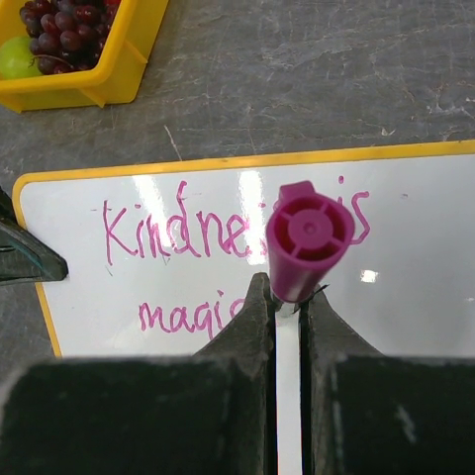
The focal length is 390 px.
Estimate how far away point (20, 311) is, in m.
0.406
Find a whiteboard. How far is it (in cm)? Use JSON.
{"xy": [161, 244], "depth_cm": 22.2}
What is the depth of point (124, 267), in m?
0.237
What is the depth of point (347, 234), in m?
0.061
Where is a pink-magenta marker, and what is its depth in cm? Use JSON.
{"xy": [311, 228], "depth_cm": 6.1}
